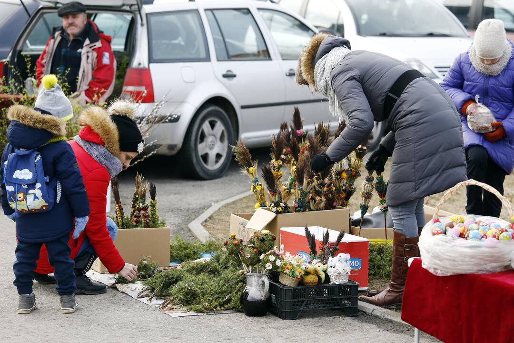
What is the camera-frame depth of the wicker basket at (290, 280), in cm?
877.7
